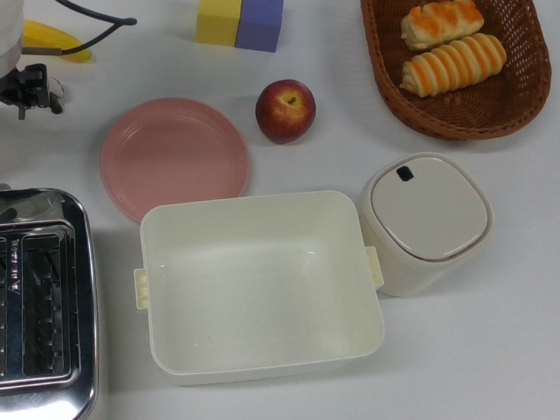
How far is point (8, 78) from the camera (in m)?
0.683
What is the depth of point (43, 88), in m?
0.736
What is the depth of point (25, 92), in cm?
77.8
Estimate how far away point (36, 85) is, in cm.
72.9
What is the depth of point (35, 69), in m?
0.734
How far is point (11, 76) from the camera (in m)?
0.697
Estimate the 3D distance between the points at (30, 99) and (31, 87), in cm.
3.9
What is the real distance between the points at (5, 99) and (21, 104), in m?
0.029
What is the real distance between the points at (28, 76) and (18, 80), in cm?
1.2
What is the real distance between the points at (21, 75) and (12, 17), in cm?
17.7
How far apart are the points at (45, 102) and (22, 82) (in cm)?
4.5
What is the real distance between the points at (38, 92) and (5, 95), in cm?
3.5
